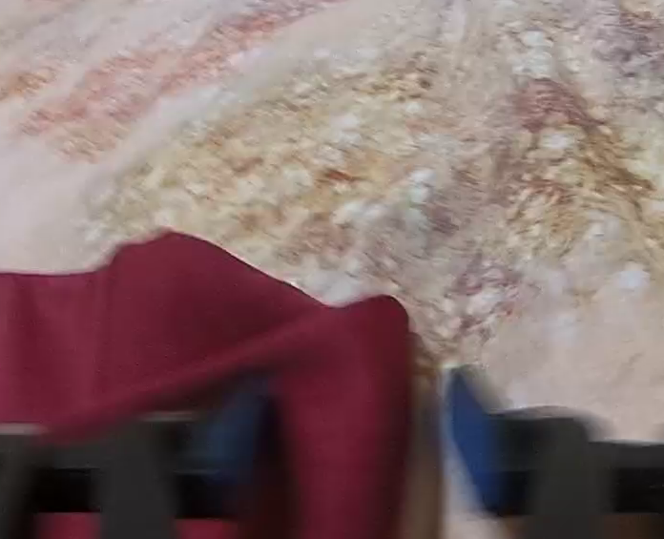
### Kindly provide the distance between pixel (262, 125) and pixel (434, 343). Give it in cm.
It's about 15.6 centimeters.

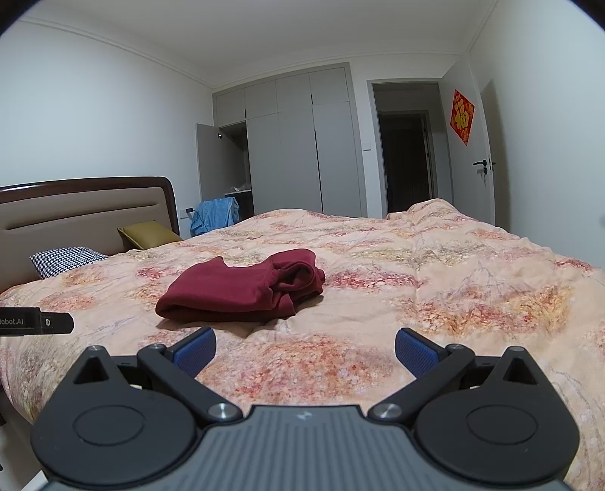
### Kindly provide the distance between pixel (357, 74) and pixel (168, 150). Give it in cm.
It's about 220.3 centimeters.

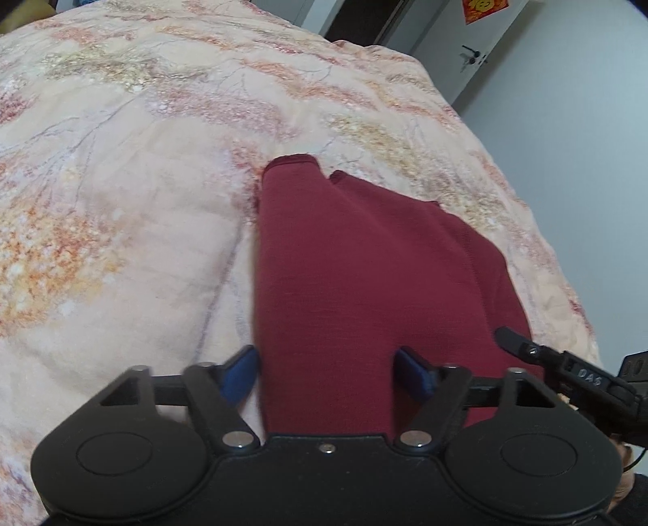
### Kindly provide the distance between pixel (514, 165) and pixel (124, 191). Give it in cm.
It's about 204.2 centimeters.

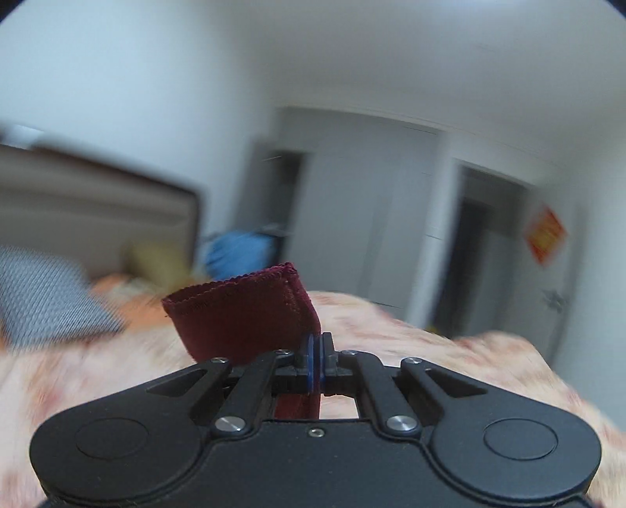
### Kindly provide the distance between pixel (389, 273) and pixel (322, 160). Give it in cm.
It's about 129.2 centimeters.

